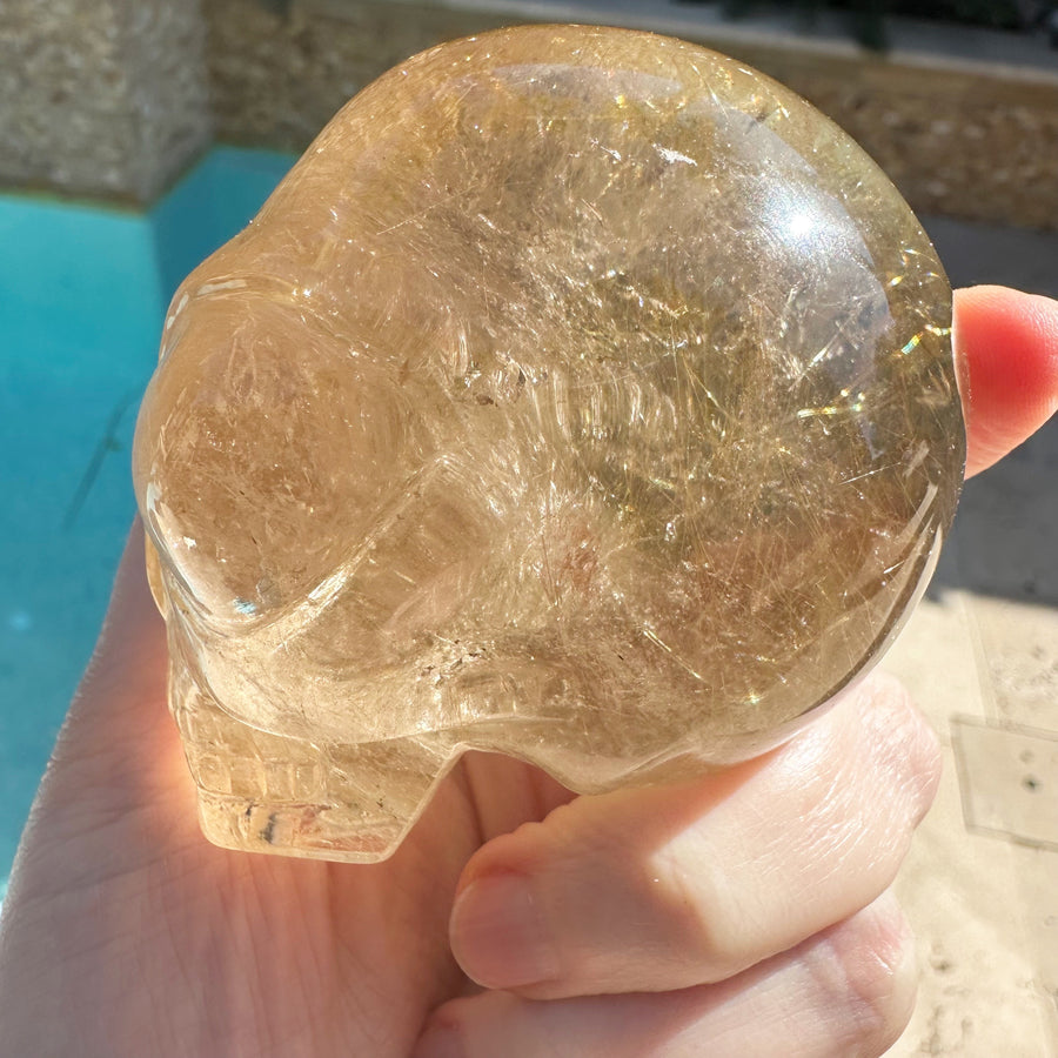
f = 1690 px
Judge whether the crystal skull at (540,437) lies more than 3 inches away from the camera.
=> Yes.
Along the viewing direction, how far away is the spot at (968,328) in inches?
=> About 6.6 inches.
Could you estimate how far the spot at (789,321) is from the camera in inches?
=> About 6.0 inches.
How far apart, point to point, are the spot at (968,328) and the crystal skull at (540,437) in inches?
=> About 1.8 inches.
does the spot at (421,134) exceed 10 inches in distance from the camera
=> No.
